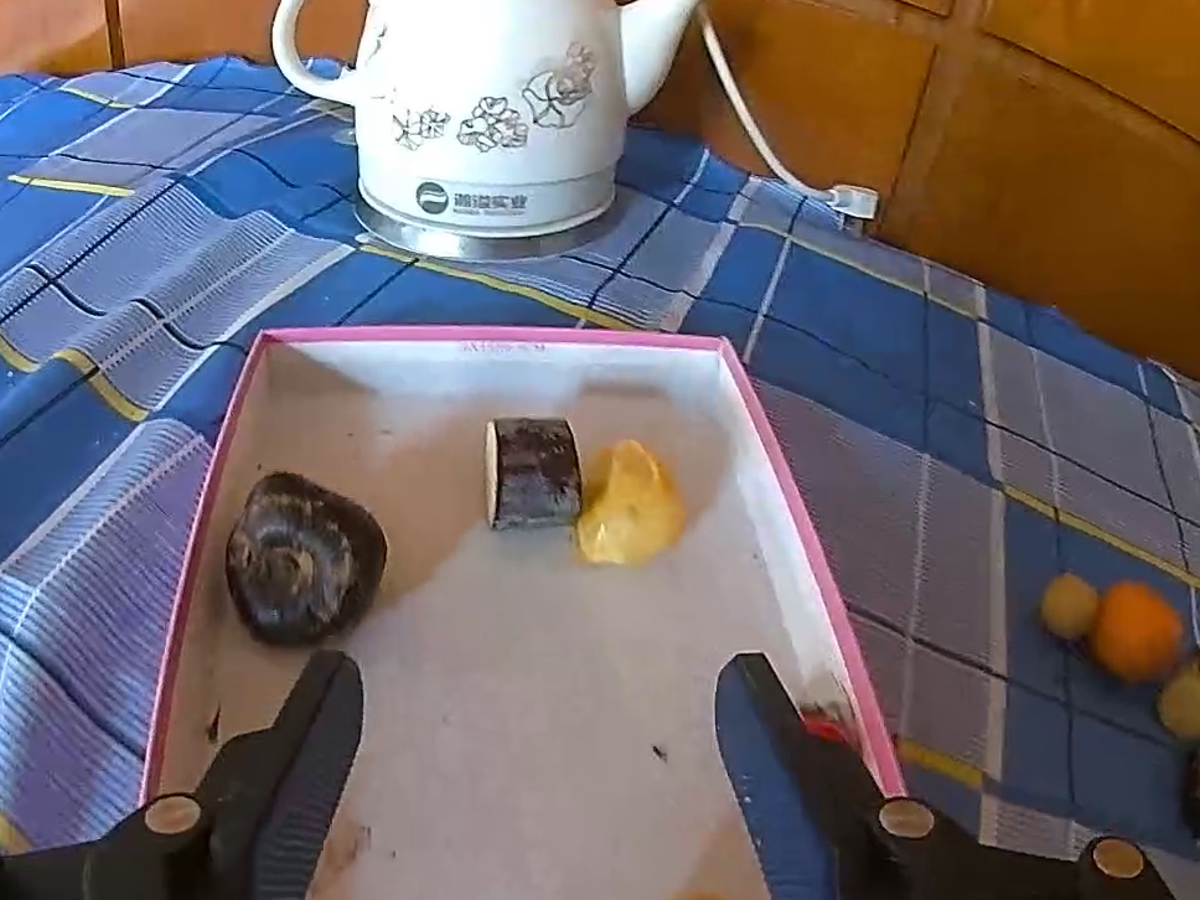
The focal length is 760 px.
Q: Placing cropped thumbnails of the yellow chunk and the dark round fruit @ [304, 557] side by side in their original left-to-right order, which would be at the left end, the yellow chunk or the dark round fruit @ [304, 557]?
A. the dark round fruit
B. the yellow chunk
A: A
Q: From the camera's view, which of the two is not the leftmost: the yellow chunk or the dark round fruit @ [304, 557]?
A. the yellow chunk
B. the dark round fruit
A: A
